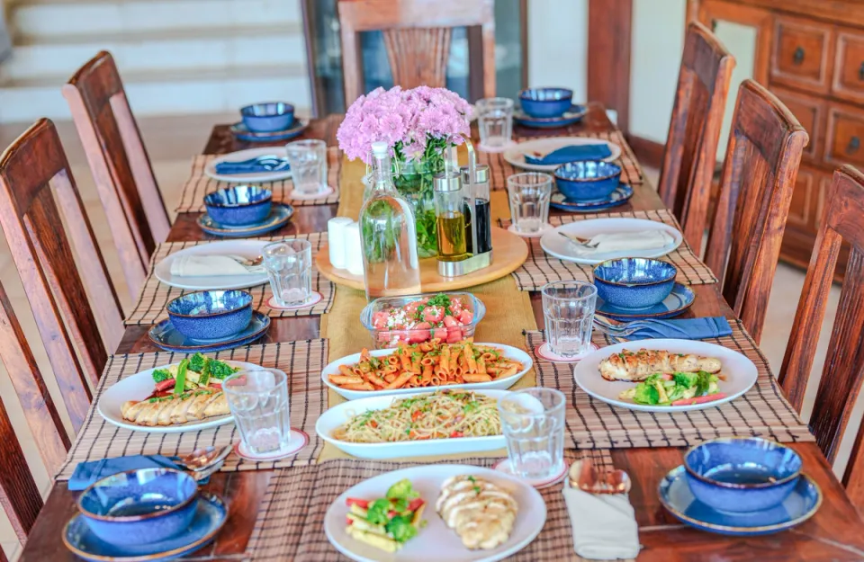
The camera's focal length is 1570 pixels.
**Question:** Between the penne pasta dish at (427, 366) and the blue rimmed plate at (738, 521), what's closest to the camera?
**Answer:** The blue rimmed plate is nearer.

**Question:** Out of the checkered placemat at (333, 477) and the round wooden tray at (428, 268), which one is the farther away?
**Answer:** That's the round wooden tray.

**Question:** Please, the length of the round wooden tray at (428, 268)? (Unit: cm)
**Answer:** It's about 34.3 centimeters long.

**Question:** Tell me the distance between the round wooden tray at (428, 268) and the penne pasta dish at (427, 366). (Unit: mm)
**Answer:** Straight line: 466 millimeters.

